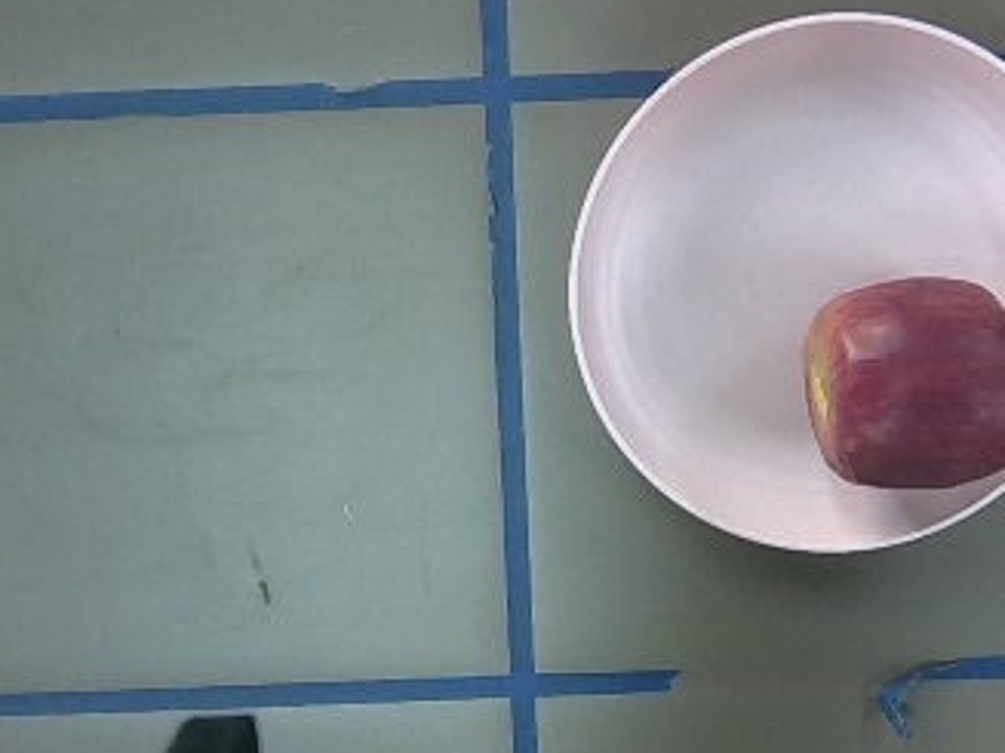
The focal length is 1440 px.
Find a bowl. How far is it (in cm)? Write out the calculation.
Position in the image: (831, 155)
Endpoints: (839, 13), (839, 551)
Apparent size = 551 - 13 = 538 px
Actual size ≈ 19.7 cm
Distance = focal length * actual size / apparent size = 1440 * 19.7 / 538 = 52.7 cm
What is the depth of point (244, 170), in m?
0.538
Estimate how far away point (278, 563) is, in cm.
57.1
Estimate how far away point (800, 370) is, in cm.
54.8
